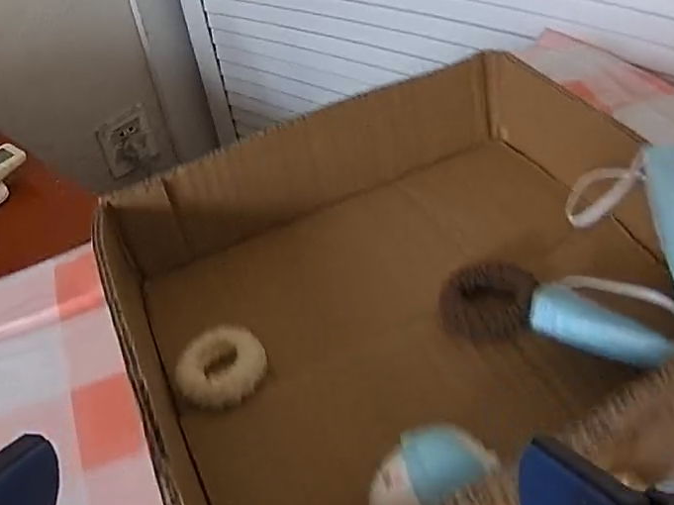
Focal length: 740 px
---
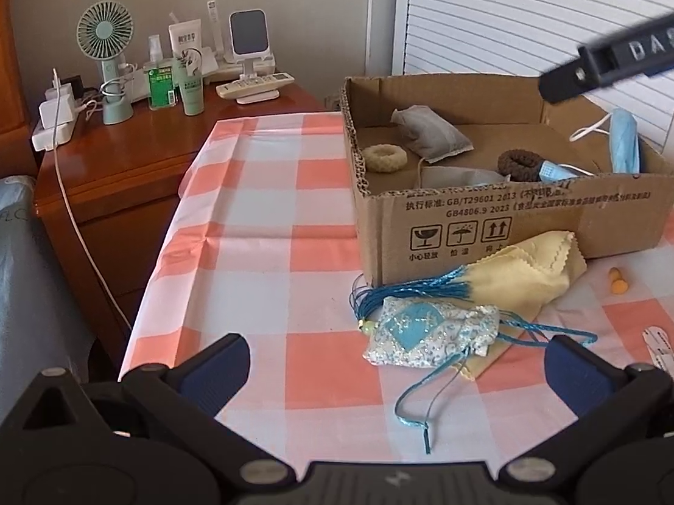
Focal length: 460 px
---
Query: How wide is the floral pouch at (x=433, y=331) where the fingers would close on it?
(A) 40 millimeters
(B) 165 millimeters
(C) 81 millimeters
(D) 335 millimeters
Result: (A)
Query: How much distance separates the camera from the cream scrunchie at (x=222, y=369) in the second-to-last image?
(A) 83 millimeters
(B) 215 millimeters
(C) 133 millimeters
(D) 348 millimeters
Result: (D)
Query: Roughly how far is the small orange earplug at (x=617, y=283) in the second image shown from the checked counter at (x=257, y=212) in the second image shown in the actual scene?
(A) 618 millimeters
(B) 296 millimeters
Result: (B)
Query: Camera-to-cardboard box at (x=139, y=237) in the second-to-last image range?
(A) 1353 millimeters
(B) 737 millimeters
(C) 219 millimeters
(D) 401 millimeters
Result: (D)
